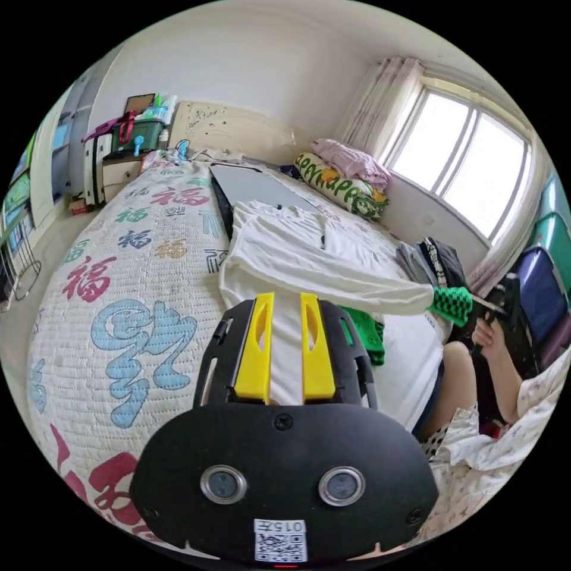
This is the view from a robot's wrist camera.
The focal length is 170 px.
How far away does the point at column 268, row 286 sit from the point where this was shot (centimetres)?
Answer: 36.8 centimetres
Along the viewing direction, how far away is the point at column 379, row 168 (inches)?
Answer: 58.7 inches
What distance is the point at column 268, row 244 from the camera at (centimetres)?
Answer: 49.7 centimetres
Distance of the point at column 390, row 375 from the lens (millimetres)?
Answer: 300 millimetres
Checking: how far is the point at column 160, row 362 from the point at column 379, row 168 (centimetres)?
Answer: 242.0 centimetres
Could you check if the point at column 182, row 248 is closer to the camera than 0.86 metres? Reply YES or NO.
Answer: YES
